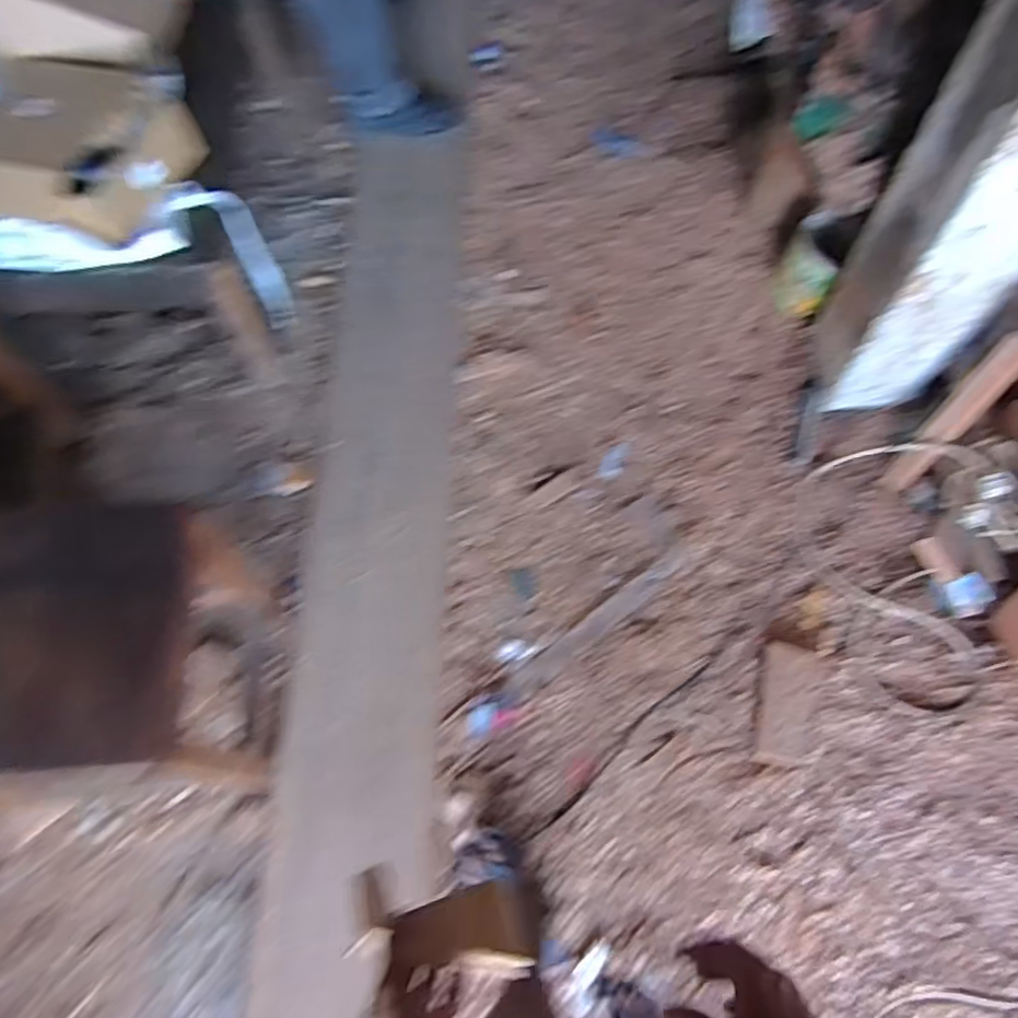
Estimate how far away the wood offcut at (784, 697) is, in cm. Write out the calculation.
Edge pixels: (797, 645), (773, 767)
Actual span ≈ 24.0 cm
Span in pixels = √((797 - 773)² + (767 - 645)²) = 124 px
Focal length ≈ 700 px
Distance from the camera = focal length × actual span / span in pixels = 700 × 24.0 / 124 = 135.5 cm
